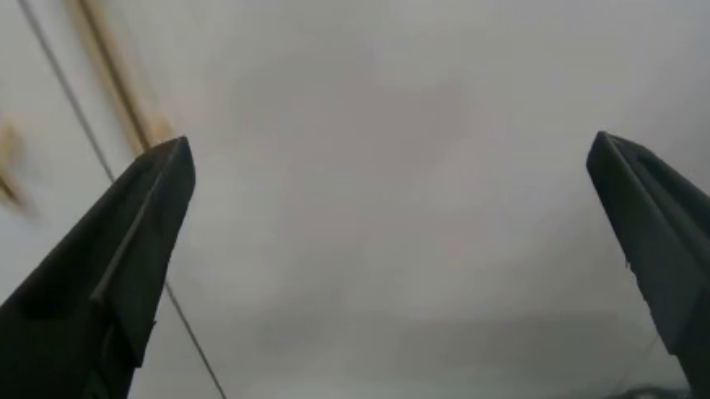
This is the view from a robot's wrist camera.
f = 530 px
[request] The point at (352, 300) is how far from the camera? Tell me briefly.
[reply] The depth at the point at (352, 300) is 16.2 inches.
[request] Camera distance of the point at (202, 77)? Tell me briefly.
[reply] The depth at the point at (202, 77) is 9.9 inches.
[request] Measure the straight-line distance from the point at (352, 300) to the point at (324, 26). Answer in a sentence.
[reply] The point at (352, 300) and the point at (324, 26) sit about 9.2 inches from each other.
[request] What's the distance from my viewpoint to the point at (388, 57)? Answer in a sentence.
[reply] In this image, the depth of the point at (388, 57) is roughly 9.8 inches.
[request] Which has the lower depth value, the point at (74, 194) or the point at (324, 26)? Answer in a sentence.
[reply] Of the point at (324, 26) and the point at (74, 194), the one nearer the lens is the point at (324, 26).
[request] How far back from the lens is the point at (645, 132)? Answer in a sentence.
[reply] From the viewpoint of this photo, the point at (645, 132) is 11.6 inches away.
